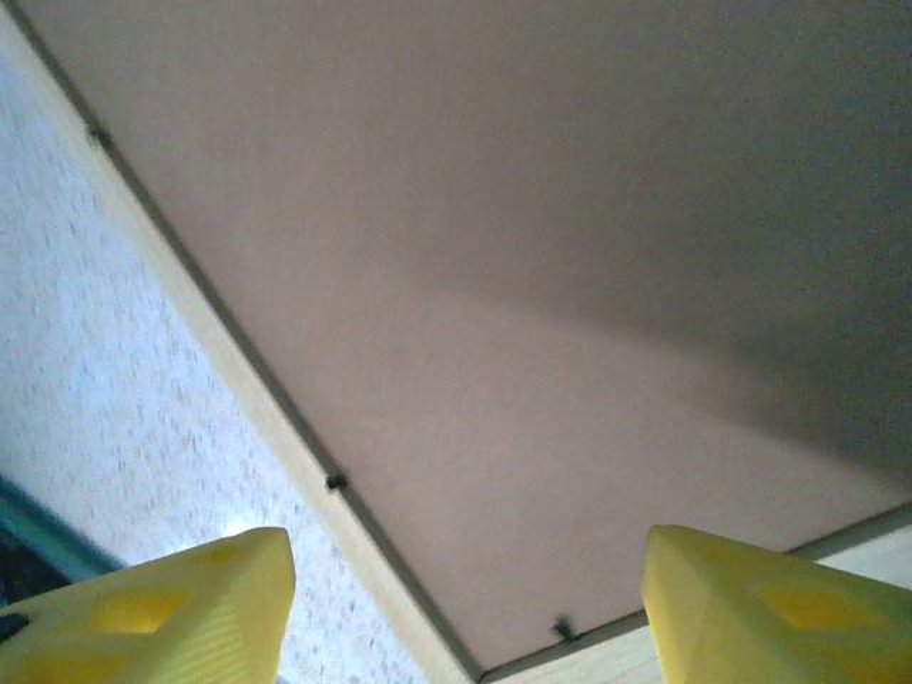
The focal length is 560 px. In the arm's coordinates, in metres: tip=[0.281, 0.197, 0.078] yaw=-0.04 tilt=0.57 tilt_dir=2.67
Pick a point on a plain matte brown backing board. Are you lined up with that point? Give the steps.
Plain matte brown backing board: at (515, 235)
Spot straight below the gripper: (588, 428)
Gap right in the picture ≈ -0.022 m
Gap up in the picture ≈ 0.050 m
Picture right, in the arm's axes = (cos(yaw), sin(yaw)) = (cos(-0.04), sin(-0.04)) = (0.999, -0.040)
Picture up, in the arm's axes = (-sin(yaw), cos(yaw)) = (0.040, 0.999)
Move = gap right × picture right + gap up × picture up = -0.022 × (0.999, -0.040) + 0.050 × (0.040, 0.999) = (-0.020, 0.051) m
Goal = tip + move = (0.281, 0.197) + (-0.020, 0.051) = (0.261, 0.248) m
Distance to move = √((-0.020)² + 0.051²) = 0.055 m
Lined up (within 0.02 m)? 0.055 ≥ 0.02, so no
